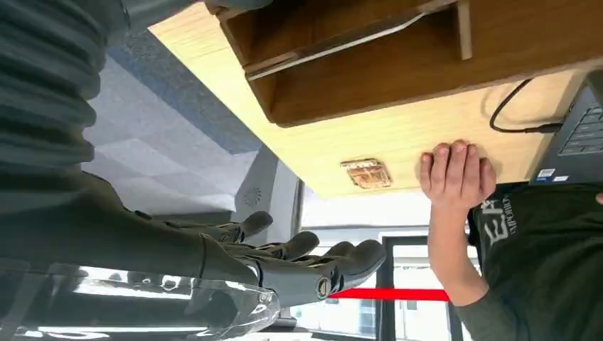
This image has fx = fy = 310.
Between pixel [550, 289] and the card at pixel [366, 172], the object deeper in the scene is pixel [550, 289].
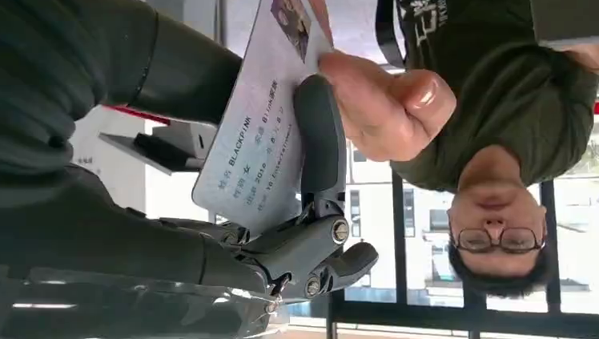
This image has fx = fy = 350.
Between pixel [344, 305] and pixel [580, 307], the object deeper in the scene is pixel [344, 305].
